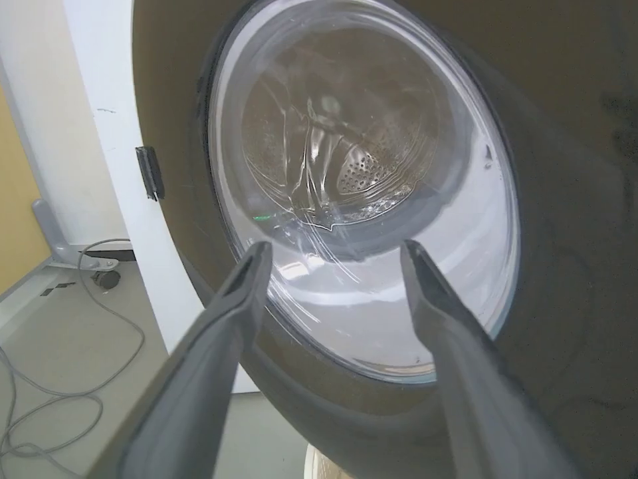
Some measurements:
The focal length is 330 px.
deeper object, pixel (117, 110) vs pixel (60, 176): pixel (60, 176)
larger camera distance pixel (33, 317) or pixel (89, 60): pixel (33, 317)
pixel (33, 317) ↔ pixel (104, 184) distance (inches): 15.8
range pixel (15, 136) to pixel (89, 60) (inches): 29.4
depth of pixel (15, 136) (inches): 33.8
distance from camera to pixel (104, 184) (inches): 38.1
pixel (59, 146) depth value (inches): 35.7
